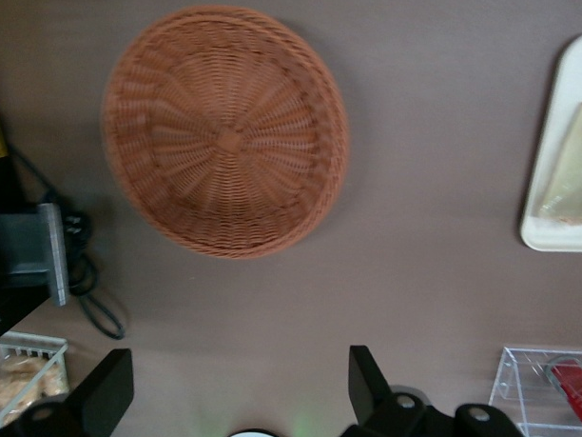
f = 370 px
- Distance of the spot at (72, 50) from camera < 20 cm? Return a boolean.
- False
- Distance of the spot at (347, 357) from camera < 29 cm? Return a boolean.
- False
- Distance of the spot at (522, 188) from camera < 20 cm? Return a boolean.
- False
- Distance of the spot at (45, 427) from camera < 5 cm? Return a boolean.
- False
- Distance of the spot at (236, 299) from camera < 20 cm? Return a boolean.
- False
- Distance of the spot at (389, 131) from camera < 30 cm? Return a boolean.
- False
